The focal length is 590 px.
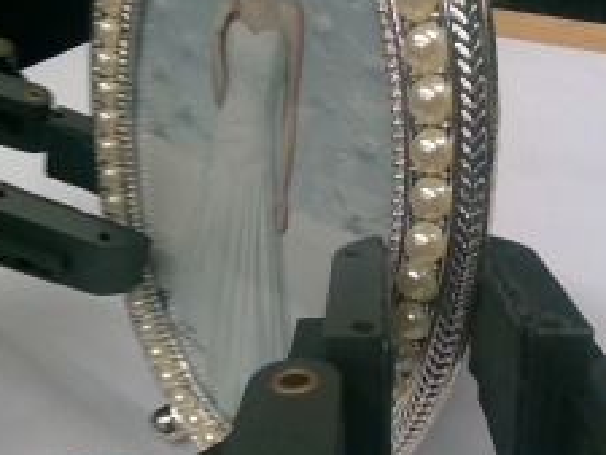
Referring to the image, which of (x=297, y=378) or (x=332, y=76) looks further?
(x=332, y=76)

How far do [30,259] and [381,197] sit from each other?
109 mm

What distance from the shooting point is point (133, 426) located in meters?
0.20

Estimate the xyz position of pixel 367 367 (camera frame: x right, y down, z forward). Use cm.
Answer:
(0.8, 1.8, 7.3)

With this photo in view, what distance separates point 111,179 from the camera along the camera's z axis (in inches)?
7.21

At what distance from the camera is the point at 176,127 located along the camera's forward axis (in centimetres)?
17.1

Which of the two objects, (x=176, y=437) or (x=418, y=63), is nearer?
(x=418, y=63)

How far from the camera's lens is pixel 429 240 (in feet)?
0.30

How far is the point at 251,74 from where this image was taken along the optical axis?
0.14 metres

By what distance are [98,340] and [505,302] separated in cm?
19.6

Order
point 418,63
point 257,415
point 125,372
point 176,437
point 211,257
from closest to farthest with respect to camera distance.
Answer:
1. point 257,415
2. point 418,63
3. point 211,257
4. point 176,437
5. point 125,372

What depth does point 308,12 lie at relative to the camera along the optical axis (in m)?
0.12

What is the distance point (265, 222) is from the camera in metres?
0.15

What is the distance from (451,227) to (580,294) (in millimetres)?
148

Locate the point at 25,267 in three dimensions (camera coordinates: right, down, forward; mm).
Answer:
(-76, 11, 174)

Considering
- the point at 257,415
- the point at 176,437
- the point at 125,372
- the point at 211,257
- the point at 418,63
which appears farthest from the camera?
the point at 125,372

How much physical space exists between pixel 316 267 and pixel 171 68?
74 millimetres

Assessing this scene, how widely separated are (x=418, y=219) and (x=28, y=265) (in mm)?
125

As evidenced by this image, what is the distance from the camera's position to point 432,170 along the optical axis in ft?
0.29

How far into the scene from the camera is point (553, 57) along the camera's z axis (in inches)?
14.30

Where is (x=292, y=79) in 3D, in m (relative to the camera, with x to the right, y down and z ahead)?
(-0.002, -0.032, 0.128)

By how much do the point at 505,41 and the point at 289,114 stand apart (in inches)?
12.39

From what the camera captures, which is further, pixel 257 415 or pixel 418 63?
pixel 418 63
